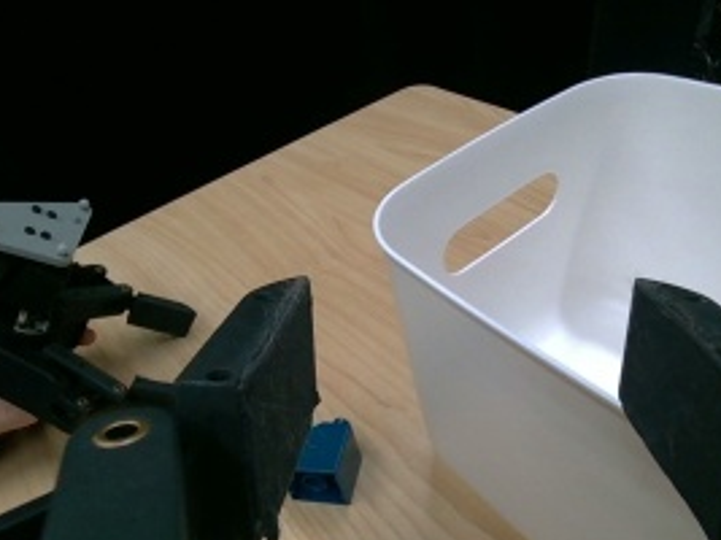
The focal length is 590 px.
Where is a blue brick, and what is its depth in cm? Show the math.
Pixel: (325, 463)
Opposite edges: (319, 500), (342, 419)
Apparent span = √((342 - 319)² + (500 - 419)²) = 84 px
True span ≈ 4.4 cm
Depth = focal length × true span / apparent span = 590 × 4.4 / 84 = 30.9 cm
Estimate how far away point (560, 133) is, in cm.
29.0
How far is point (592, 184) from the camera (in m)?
0.323
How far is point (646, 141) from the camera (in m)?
0.303
